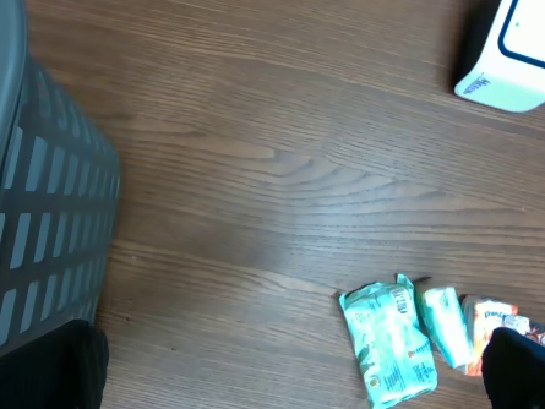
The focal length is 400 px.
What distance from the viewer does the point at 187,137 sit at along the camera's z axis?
0.404 meters

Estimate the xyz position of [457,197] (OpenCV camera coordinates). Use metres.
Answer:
(0.199, -0.007, 0.418)

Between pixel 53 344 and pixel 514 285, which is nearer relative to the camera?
pixel 53 344

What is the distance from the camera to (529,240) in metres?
0.421

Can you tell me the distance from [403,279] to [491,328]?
97 millimetres

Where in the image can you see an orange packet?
(494, 320)

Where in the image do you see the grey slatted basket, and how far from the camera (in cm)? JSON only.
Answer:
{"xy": [14, 216], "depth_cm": 17.5}

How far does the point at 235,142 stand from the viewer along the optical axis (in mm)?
407

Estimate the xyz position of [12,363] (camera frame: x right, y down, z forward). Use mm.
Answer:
(-46, 28, 72)

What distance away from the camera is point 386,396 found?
1.214ft

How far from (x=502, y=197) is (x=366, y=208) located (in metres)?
0.154

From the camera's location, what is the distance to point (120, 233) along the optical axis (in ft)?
1.303

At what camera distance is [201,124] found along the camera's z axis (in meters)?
0.405

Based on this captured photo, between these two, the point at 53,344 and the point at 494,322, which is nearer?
the point at 53,344

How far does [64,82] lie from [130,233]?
16.2 centimetres

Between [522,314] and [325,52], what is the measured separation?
1.162 ft

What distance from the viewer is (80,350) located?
3.57 inches

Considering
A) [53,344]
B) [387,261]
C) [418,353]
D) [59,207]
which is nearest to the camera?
[53,344]

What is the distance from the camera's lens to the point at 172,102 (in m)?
0.404
